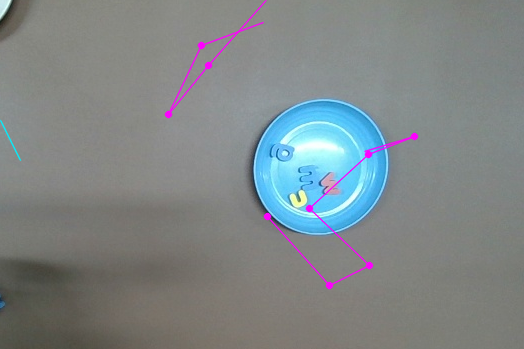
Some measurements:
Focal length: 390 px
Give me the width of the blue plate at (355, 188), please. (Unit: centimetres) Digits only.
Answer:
19.8
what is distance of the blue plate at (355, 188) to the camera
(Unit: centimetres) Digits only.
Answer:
58.3
